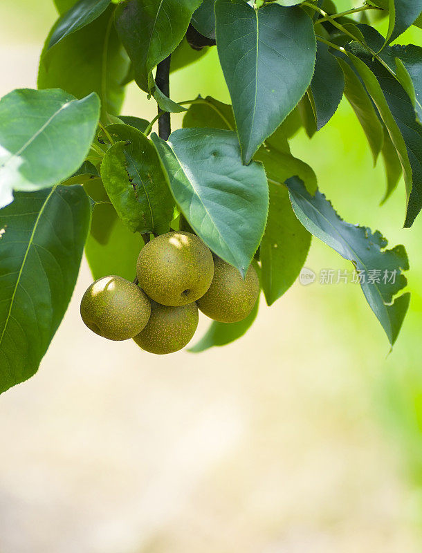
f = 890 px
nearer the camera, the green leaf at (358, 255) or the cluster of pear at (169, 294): the cluster of pear
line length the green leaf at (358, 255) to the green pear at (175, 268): 16.3 cm
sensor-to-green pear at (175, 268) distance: 51.9 cm
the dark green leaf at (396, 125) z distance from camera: 56.6 cm
